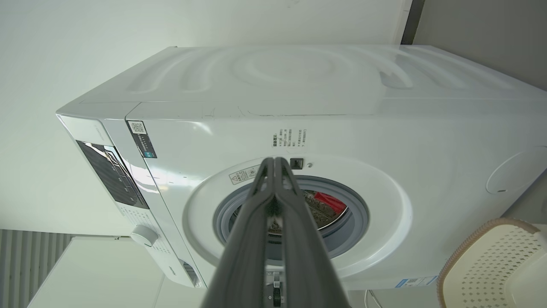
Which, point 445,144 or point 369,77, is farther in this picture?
point 369,77

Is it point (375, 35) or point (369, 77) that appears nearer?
point (369, 77)

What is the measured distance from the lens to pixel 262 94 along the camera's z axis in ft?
1.125

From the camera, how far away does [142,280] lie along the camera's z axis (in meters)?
1.128

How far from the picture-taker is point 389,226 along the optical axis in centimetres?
47.0

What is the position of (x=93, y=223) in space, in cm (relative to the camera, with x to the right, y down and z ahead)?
(-114.9, 46.7, 131.7)

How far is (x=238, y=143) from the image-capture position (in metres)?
0.307

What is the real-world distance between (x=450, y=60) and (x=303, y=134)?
20.49 inches

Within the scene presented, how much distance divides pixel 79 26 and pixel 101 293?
127.5cm

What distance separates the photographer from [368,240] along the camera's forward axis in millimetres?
507

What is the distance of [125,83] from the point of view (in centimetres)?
39.7

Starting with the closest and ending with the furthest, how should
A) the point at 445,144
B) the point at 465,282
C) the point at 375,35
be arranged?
1. the point at 445,144
2. the point at 465,282
3. the point at 375,35

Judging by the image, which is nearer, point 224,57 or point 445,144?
point 445,144

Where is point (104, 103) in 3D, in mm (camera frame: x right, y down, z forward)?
(-263, -75, 324)

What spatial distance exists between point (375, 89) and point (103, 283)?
5.183 feet

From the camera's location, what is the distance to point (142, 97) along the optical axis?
33.8 centimetres

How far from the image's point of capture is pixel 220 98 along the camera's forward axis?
0.333 m

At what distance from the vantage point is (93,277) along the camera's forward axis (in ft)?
3.733

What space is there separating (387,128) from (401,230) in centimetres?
29.4

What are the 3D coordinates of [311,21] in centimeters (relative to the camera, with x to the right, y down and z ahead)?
(13.6, -45.8, 73.9)

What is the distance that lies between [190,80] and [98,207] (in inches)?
52.04

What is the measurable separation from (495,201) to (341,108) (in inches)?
15.35

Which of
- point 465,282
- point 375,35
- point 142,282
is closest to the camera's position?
point 465,282
